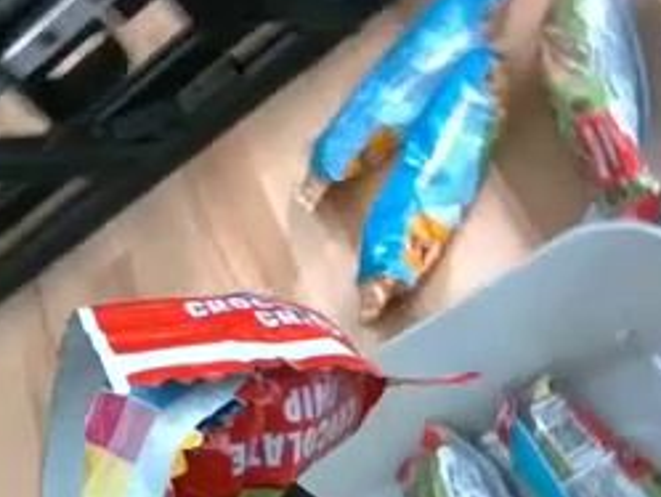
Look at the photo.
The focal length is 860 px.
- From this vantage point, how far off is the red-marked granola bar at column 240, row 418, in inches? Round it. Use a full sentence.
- The red-marked granola bar at column 240, row 418 has a depth from the camera of 3 inches.
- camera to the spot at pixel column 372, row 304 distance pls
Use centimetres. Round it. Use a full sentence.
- The spot at pixel column 372, row 304 lies at roughly 37 centimetres from the camera.
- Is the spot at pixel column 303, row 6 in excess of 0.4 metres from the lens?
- No.
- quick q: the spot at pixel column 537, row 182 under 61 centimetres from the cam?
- Yes.
